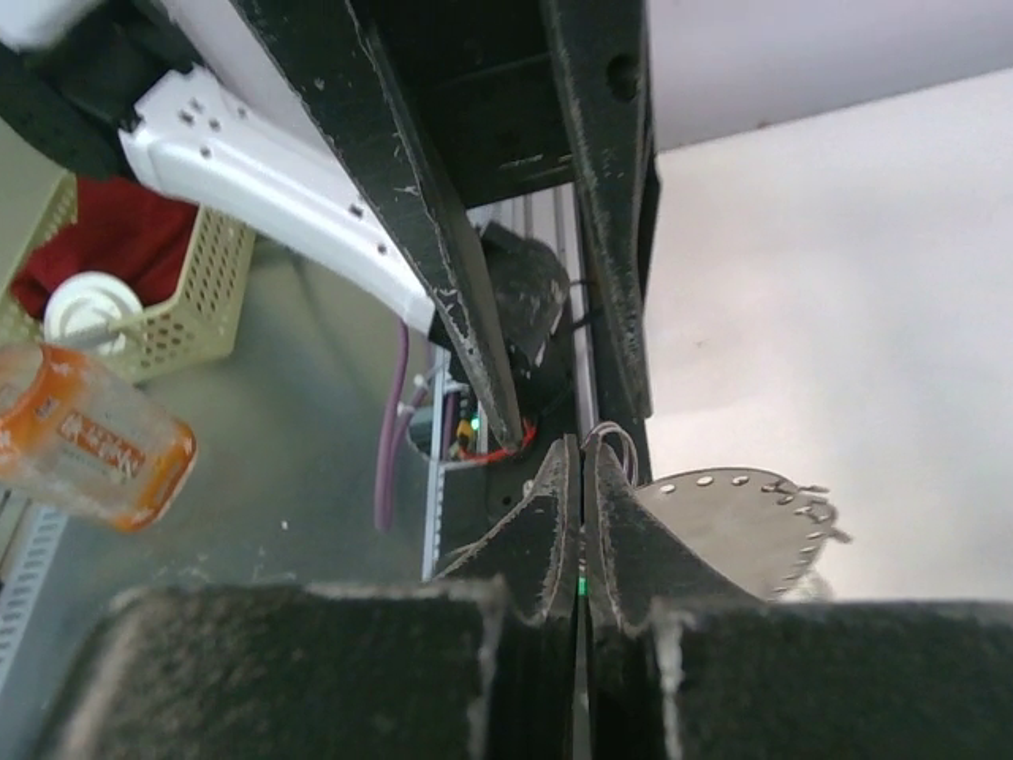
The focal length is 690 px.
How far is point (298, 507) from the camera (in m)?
0.523
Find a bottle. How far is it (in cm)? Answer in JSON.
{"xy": [40, 420], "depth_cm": 44.9}
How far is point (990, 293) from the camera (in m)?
0.485
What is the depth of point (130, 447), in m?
0.508
